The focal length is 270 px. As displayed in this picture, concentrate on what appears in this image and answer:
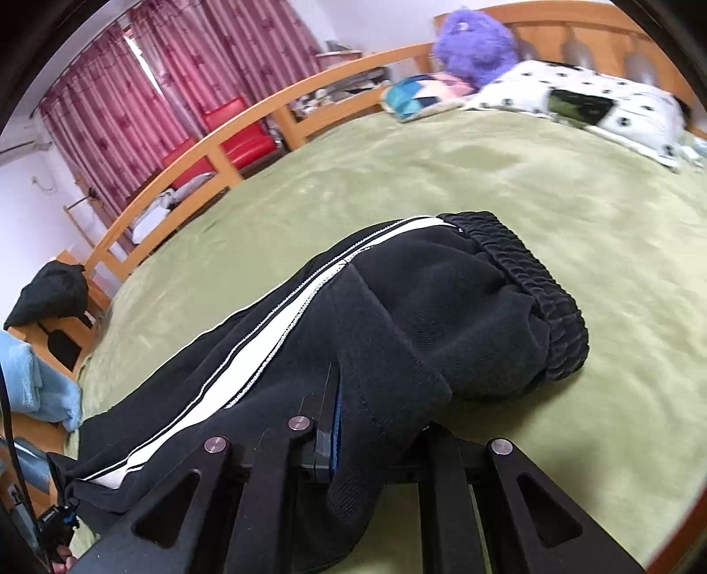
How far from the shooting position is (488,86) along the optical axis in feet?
1.873

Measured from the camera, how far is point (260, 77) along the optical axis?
1.525 m

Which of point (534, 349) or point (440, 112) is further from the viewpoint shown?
point (440, 112)

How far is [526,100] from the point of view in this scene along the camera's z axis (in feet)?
1.520

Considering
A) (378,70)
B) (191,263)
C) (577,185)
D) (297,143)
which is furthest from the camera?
(378,70)

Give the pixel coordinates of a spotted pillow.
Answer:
[597, 101]

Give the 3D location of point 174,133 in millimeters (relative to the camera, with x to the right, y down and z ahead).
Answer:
(-1459, -1333, 1486)

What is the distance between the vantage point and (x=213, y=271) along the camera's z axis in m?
0.505

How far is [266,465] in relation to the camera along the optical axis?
0.060 meters

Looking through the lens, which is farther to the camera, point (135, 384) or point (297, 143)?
point (297, 143)

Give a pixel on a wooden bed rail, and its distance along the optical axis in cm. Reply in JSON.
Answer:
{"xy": [229, 128], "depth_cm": 73.3}

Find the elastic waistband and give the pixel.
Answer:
(530, 265)

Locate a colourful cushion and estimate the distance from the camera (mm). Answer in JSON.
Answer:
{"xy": [415, 95], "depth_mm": 664}

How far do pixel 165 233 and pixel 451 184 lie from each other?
1036 millimetres

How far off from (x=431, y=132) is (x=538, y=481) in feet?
2.294

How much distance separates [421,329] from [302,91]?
1014 mm

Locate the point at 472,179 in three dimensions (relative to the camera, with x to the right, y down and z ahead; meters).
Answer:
(0.167, -0.179, 0.345)

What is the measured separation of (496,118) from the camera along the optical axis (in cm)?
50.5

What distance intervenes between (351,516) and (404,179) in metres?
0.453

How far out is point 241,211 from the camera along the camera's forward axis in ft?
2.226

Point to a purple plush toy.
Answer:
(477, 39)

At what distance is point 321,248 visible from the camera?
1.244ft
